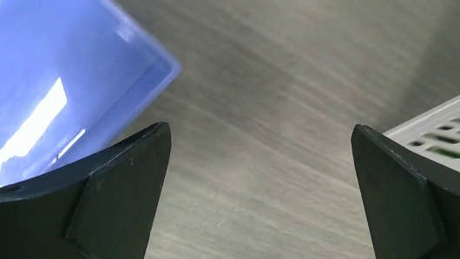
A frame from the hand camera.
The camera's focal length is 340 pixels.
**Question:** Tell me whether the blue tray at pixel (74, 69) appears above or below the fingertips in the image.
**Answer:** Above.

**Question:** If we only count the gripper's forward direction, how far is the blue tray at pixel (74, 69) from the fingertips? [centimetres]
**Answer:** 3.0 cm.

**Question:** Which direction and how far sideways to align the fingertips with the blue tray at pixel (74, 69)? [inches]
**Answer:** Left 3.5 in.

